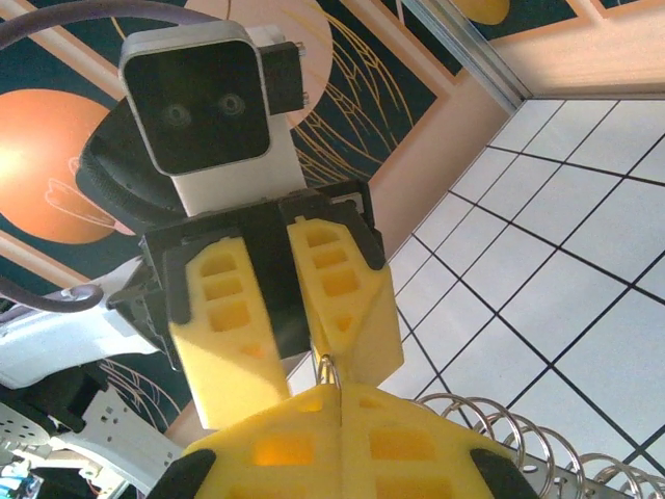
Please report the distance between the lens and the point at column 232, row 218. Round it. Say it as you would aloud. six inches
Relative to the camera, is the point at column 107, row 128 nearer than the point at column 229, row 409? no
Please tell me the depth of the point at column 289, row 475 as seen from the camera. Round it. Say it as you would aloud. two inches
What distance is there between the point at column 107, row 128 and the point at column 289, row 475? Round it. Say it as you would aloud. eight inches
